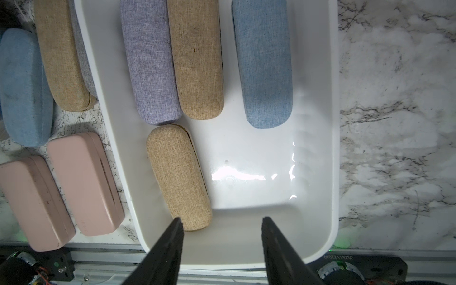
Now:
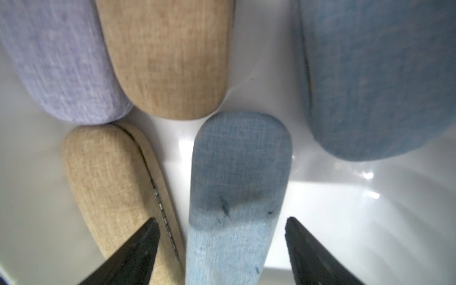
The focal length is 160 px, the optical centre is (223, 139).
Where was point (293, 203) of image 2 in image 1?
[255, 163]
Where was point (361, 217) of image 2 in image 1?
[287, 165]
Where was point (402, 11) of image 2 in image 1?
[268, 83]
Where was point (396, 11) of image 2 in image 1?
[266, 83]
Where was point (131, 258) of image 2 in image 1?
on the gripper
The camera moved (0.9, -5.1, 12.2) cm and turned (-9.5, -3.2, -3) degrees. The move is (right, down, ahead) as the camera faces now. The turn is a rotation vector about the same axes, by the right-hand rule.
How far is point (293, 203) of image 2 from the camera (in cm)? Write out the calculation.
Match in image 1: (255, 163)
Lens distortion: small
Without the rotation = (255, 163) rotated by (9.5, 3.2, 3) degrees = (263, 138)
Shift in y = 138 - 203 = -65 px
Pixels from centre = 138 - 139 = -1 px
Depth = (focal length * move down - pixels from centre * move ahead) / shift = (160 * (-5.1) - (-1) * 12.2) / (-65) = (-816 - (-12.2)) / (-65) = -803.8 / (-65) = 12.4 cm
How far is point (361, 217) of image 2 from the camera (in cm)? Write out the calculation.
Match in image 1: (287, 165)
Lens distortion: small, but non-square pixels can throw off triangulation
Estimated depth ~ 11.7 cm
